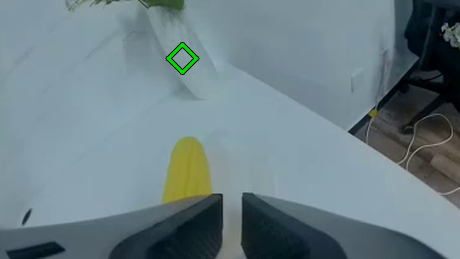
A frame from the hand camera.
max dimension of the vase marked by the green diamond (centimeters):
20
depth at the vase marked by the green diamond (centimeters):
35
